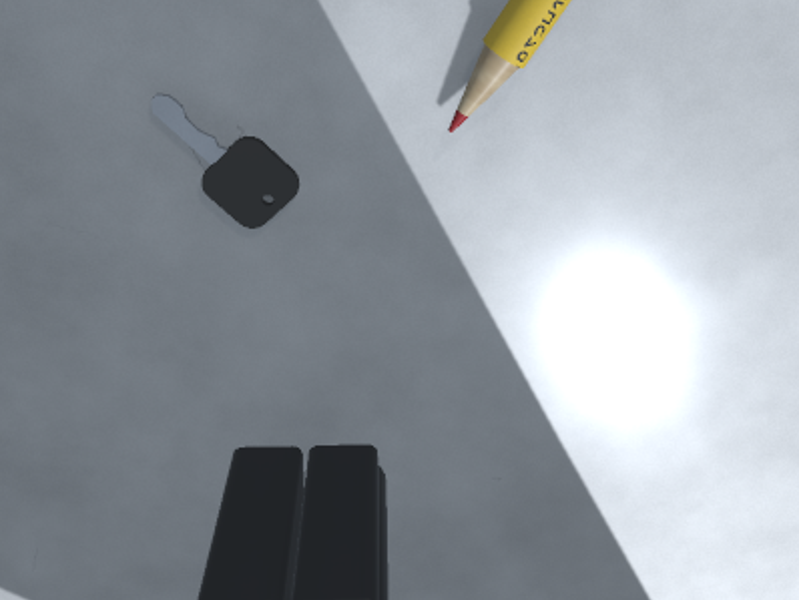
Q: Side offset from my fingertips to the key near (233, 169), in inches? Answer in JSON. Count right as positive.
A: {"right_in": -1.5}
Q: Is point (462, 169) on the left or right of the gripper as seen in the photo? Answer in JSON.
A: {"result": "right"}
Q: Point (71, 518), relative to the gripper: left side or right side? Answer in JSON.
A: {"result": "left"}
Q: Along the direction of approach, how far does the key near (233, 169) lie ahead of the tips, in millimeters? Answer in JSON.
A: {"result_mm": 202}
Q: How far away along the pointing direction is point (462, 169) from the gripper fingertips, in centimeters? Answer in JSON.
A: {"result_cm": 20.5}
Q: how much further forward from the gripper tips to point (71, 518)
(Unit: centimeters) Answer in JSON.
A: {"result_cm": 22.0}
